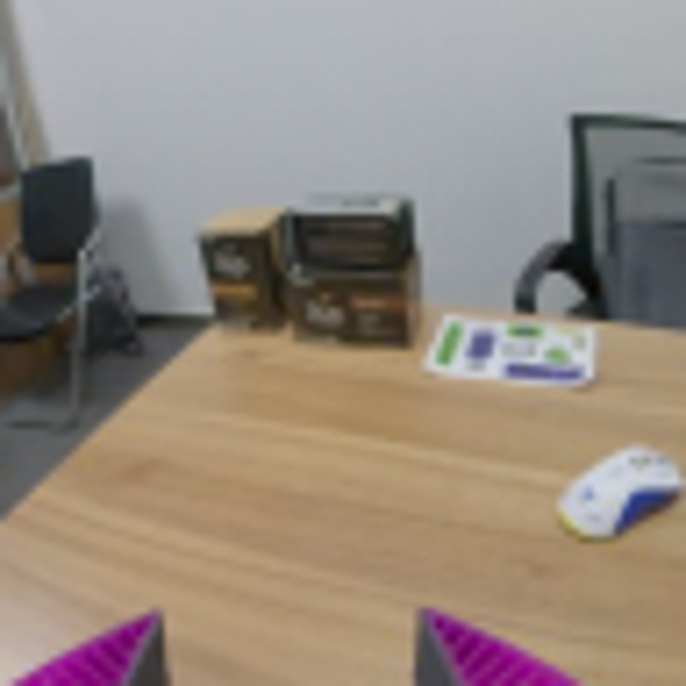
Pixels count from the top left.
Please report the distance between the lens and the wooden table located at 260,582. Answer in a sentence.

Along the camera's viewing axis, the wooden table located at 260,582 is 18.3 inches out.

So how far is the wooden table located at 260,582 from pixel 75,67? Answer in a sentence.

Going straight from the wooden table located at 260,582 to pixel 75,67 covers 92.3 inches.

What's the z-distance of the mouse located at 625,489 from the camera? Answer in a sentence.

The estimated depth of the mouse located at 625,489 from the camera is 18.3 inches.

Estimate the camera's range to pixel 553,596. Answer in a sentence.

Judging by eye, pixel 553,596 is 16.5 inches from the camera.

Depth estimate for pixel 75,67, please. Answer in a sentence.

Seen from the camera, pixel 75,67 lies at a depth of 84.8 inches.

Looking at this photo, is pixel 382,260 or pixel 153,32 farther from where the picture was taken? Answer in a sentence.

Checking pixel 382,260 against pixel 153,32, the farther from the camera turns out to be pixel 153,32.

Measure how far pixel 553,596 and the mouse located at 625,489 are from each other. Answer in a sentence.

The Euclidean distance from pixel 553,596 to the mouse located at 625,489 measures 4.4 inches.

